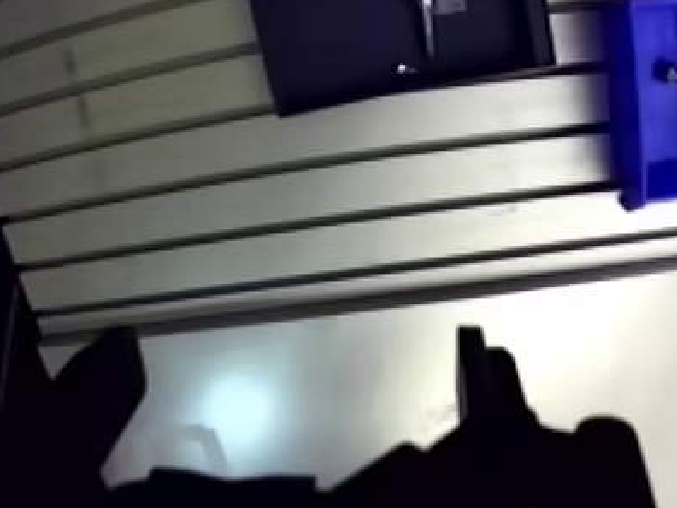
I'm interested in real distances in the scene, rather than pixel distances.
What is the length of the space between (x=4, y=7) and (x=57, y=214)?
0.193m

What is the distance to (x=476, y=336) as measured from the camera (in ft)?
0.499

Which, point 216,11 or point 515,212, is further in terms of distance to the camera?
point 515,212

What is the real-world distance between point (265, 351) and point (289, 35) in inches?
10.81

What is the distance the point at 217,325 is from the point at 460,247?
0.735 feet

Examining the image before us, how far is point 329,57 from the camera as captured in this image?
1.577ft

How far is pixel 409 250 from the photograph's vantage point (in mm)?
544

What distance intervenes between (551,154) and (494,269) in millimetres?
110

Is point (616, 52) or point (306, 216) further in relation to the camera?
point (306, 216)

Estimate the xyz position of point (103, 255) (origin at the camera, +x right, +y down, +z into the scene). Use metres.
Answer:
(-0.217, 0.001, 0.577)

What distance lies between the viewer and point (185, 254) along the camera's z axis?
0.564 m

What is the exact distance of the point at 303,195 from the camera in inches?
21.01

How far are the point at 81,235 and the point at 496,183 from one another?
36.7 centimetres

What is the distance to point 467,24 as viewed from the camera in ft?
1.512

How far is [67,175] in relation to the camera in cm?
54.4

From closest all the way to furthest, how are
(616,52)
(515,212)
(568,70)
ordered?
1. (616,52)
2. (568,70)
3. (515,212)

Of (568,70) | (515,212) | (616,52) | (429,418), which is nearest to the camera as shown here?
(616,52)

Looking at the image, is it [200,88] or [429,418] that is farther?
[429,418]

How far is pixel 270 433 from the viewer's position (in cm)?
62.1

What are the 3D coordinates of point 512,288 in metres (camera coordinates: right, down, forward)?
(0.146, 0.029, 0.540)

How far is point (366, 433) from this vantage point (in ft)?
1.998

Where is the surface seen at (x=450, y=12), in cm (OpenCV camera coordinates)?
(8.0, -17.9, 45.8)

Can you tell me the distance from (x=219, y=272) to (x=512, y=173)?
26.2cm
